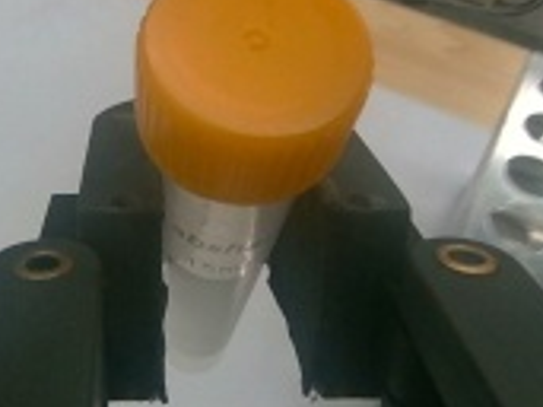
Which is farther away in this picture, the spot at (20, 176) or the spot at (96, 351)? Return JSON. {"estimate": "spot at (20, 176)"}
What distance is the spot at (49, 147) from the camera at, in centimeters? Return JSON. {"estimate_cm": 31.8}
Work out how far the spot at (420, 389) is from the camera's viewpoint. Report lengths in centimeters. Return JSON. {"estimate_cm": 7.7}
